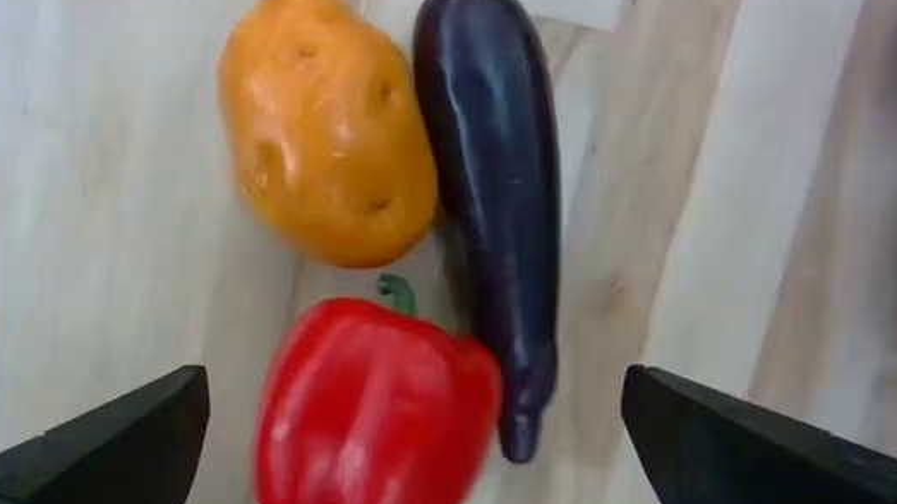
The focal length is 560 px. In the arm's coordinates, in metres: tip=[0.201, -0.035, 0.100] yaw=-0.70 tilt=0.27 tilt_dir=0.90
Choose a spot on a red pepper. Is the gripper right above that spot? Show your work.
Red pepper: at (373, 431)
Where the gripper would land: (407, 350)
Gap right in the image ≈ -0.009 m
Gap up in the image ≈ -0.021 m
Image right, in the arm's axes = (cos(yaw), sin(yaw)) = (cos(-0.70), sin(-0.70)) = (0.765, -0.644)
Image up, in the arm's axes = (-sin(yaw), cos(yaw)) = (0.644, 0.765)
Move = gap right × image right + gap up × image up = -0.009 × (0.765, -0.644) + (-0.021) × (0.644, 0.765) = (-0.020, -0.010) m
New position = tip + move = (0.201, -0.035) + (-0.020, -0.010) = (0.181, -0.045) m
Distance to move = √((-0.020)² + (-0.010)²) = 0.022 m
Lined up (within 0.02 m)? 0.022 ≥ 0.02, so no
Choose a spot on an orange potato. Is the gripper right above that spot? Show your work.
Orange potato: at (325, 127)
Where the gripper would land: (407, 350)
Gap right in the image ≈ -0.023 m
Gap up in the image ≈ 0.063 m
Image right, in the arm's axes = (cos(yaw), sin(yaw)) = (cos(-0.70), sin(-0.70)) = (0.765, -0.644)
Image up, in the arm's axes = (-sin(yaw), cos(yaw)) = (0.644, 0.765)
Move = gap right × image right + gap up × image up = -0.023 × (0.765, -0.644) + 0.063 × (0.644, 0.765) = (0.023, 0.063) m
New position = tip + move = (0.201, -0.035) + (0.023, 0.063) = (0.224, 0.028) m
Distance to move = √(0.023² + 0.063²) = 0.067 m
Lined up (within 0.02 m)? 0.067 ≥ 0.02, so no
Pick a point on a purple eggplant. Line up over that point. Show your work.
Purple eggplant: at (493, 186)
Where the gripper would land: (407, 350)
Gap right in the image ≈ 0.029 m
Gap up in the image ≈ 0.048 m
Image right, in the arm's axes = (cos(yaw), sin(yaw)) = (cos(-0.70), sin(-0.70)) = (0.765, -0.644)
Image up, in the arm's axes = (-sin(yaw), cos(yaw)) = (0.644, 0.765)
Move = gap right × image right + gap up × image up = 0.029 × (0.765, -0.644) + 0.048 × (0.644, 0.765) = (0.053, 0.018) m
New position = tip + move = (0.201, -0.035) + (0.053, 0.018) = (0.254, -0.017) m
Distance to move = √(0.053² + 0.018²) = 0.056 m
Already lined up (within 0.02 m)? 0.056 ≥ 0.02, so no
